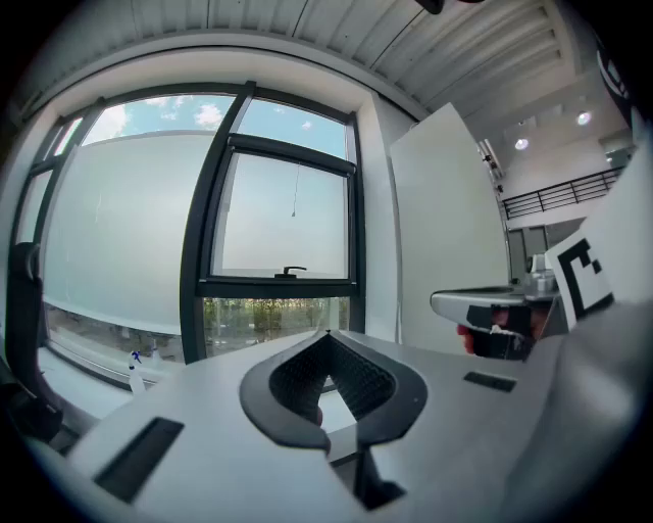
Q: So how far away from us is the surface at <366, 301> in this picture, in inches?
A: Roughly 35.3 in.
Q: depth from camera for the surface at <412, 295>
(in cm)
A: 60.2 cm from the camera.
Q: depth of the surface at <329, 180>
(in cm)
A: It's 102.0 cm away.
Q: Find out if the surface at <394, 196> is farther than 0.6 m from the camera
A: yes
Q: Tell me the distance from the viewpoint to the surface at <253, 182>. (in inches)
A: The camera is 31.6 in from the surface at <253, 182>.
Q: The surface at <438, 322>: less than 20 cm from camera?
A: no
